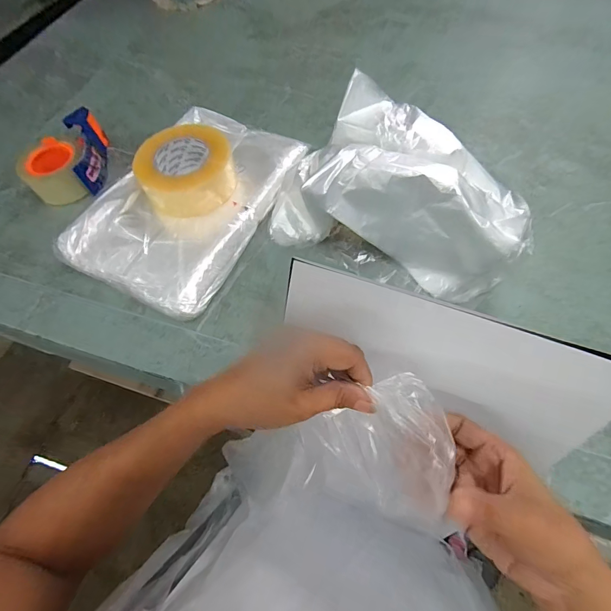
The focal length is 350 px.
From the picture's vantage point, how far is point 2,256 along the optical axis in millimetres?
555

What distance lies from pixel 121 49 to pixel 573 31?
1.012 m

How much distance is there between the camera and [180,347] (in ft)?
1.445

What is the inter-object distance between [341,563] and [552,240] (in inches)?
19.07

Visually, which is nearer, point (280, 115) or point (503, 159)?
point (503, 159)

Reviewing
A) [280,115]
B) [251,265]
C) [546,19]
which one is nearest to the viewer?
[251,265]

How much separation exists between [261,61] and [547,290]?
71.4 centimetres

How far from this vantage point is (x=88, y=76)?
76.7cm

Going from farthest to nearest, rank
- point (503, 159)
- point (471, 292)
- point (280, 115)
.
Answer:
point (280, 115)
point (503, 159)
point (471, 292)

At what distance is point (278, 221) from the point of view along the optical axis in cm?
51.1

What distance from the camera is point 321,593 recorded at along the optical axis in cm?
29.0

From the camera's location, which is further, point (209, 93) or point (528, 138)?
point (209, 93)

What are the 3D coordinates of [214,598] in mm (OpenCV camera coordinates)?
(-58, 187, 224)

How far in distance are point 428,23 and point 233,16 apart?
0.462 metres

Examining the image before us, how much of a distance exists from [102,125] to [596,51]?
1.000 m

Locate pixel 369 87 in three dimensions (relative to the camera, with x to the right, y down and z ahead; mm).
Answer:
(80, -275, 442)

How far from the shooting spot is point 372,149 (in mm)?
409

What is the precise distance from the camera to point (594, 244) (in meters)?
0.482

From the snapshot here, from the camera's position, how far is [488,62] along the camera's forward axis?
0.715 metres

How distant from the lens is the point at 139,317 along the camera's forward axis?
47.2 cm

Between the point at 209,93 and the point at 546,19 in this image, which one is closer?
the point at 209,93

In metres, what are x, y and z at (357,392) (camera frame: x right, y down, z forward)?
(0.038, 0.063, 0.252)

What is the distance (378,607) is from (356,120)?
51.8 centimetres
